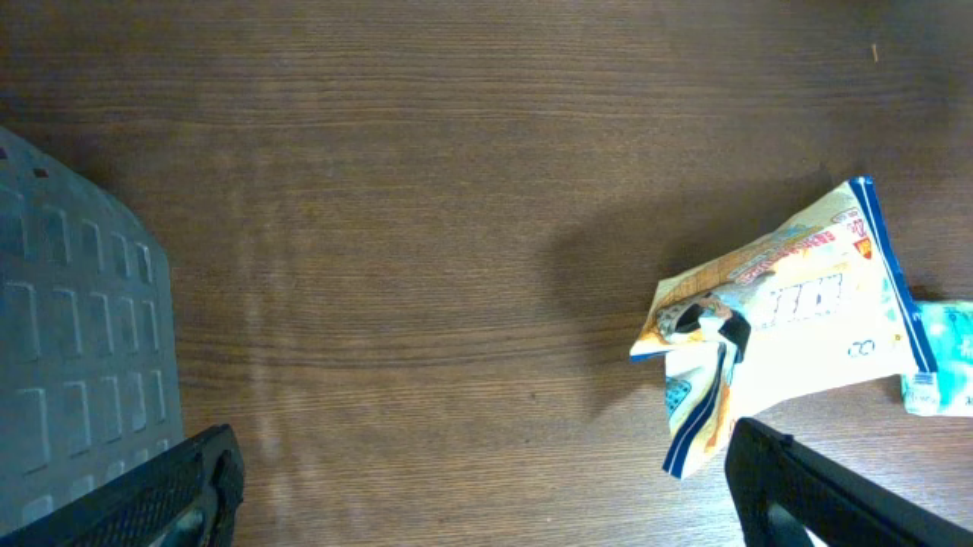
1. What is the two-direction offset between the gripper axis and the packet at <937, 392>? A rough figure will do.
12 in right, 6 in down
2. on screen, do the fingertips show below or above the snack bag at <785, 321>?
below
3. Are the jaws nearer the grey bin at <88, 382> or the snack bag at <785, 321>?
the grey bin
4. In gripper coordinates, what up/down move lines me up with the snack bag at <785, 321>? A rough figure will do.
3 in down
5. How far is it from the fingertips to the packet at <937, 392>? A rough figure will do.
15 in
